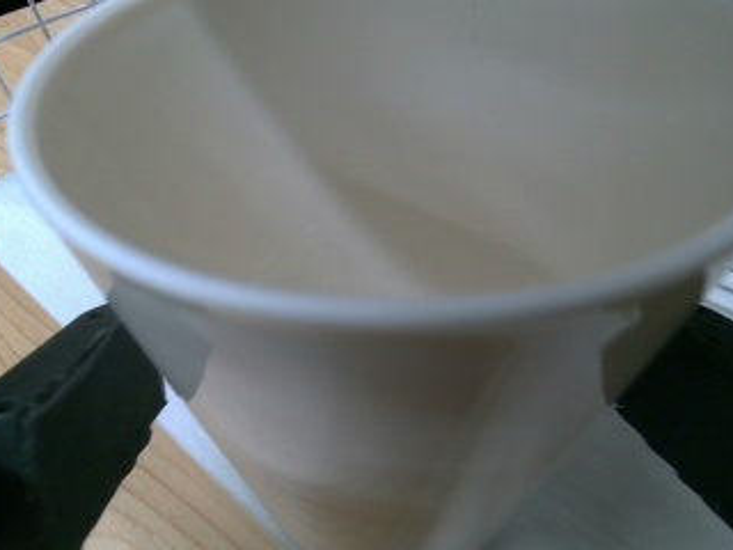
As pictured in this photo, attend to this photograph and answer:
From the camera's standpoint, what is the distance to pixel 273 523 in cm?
13.0

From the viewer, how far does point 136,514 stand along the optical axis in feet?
0.44

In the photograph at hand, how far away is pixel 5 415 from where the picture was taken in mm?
52

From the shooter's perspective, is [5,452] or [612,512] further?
[612,512]

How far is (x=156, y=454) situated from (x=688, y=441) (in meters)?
0.13

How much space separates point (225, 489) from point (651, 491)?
0.372 ft

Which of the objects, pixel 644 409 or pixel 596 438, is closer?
pixel 644 409

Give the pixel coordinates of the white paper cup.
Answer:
(411,285)

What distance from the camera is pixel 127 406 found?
7.3 centimetres

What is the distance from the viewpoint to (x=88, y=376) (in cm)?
6.3

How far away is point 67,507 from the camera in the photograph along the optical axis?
0.197 feet

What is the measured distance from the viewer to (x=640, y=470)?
0.444 ft

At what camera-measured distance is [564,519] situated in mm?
128

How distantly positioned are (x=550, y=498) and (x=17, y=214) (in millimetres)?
214

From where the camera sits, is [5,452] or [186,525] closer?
[5,452]

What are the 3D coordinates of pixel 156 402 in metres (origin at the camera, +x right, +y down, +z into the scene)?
(-0.036, 0.022, 0.083)

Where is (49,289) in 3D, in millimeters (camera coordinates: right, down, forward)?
(-109, 5, 166)
